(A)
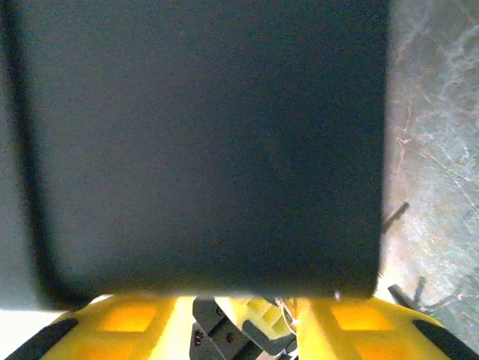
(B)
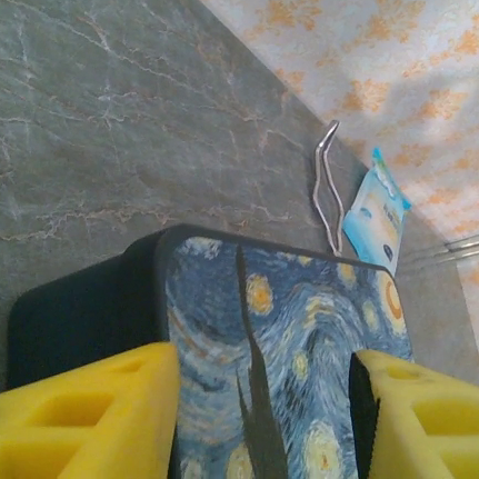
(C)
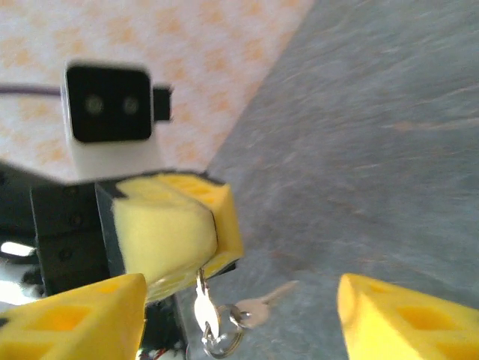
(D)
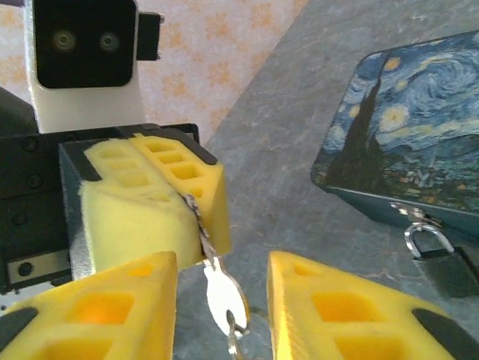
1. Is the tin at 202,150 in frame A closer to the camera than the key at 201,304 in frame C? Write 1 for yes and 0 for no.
1
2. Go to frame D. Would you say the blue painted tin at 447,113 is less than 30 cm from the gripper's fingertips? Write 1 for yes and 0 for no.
1
